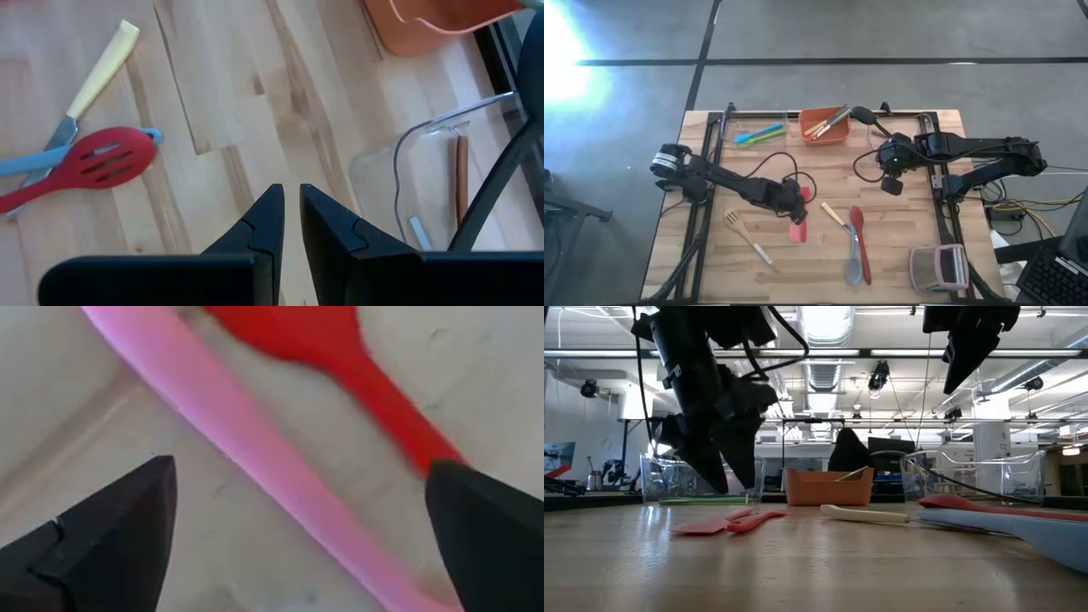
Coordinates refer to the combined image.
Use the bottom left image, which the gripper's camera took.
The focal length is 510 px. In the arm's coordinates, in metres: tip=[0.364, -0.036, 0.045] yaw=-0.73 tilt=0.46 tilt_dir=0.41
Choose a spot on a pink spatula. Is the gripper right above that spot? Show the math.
Pink spatula: pixel (221, 416)
Going straight down, the gripper lands at: (271, 467)
Error right in the picture ≈ -0.014 m
Error up in the picture ≈ 0.014 m
Picture right, in the arm's axes = (cos(yaw), sin(yaw)) = (cos(-0.73), sin(-0.73)) = (0.745, -0.667)
Picture up, in the arm's axes = (-sin(yaw), cos(yaw)) = (0.667, 0.745)
Move = error right × picture right + error up × picture up = -0.014 × (0.745, -0.667) + 0.014 × (0.667, 0.745) = (-0.001, 0.020) m
Target = tip + move = (0.364, -0.036) + (-0.001, 0.020) = (0.363, -0.016) m
Distance to move = √((-0.001)² + 0.020²) = 0.02002 m
Lined up (within 0.02 m)? 0.02002 ≥ 0.02, so no
